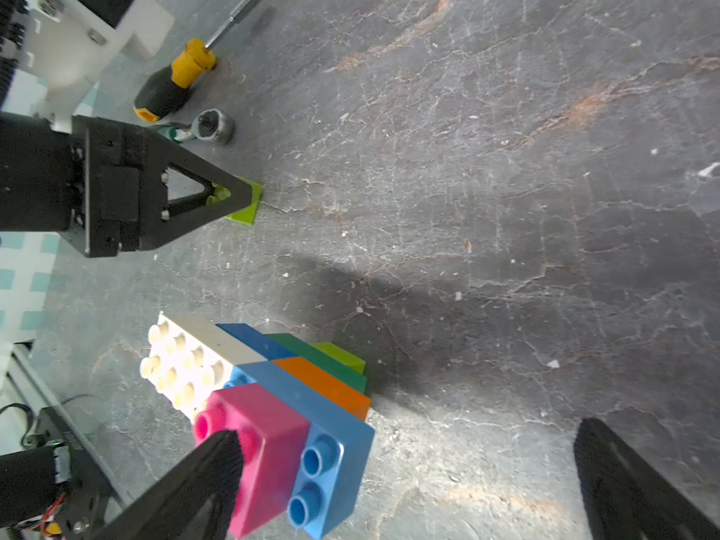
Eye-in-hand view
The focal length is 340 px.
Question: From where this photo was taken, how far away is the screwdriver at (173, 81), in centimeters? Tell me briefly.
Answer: Somewhere near 36.8 cm.

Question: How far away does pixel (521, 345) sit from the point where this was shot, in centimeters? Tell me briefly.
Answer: Close to 15.3 cm.

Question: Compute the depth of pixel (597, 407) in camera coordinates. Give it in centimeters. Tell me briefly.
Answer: About 13.2 cm from the camera.

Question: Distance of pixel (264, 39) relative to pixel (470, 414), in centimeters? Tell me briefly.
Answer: Looks like 33.2 cm.

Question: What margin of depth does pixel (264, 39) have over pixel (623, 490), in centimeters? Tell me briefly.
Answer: Around 24.8 cm, I think.

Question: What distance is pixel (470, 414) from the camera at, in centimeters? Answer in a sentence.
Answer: Pixel (470, 414) sits about 16.4 cm away.

